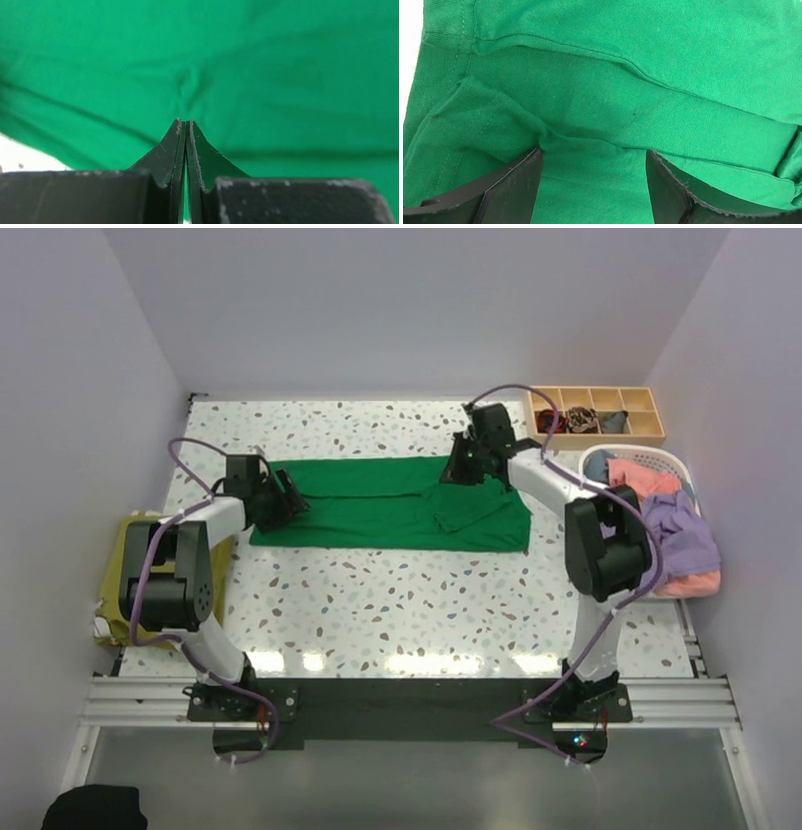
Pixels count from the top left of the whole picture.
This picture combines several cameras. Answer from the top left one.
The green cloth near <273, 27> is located 0.092 m from the end effector's fingertips.
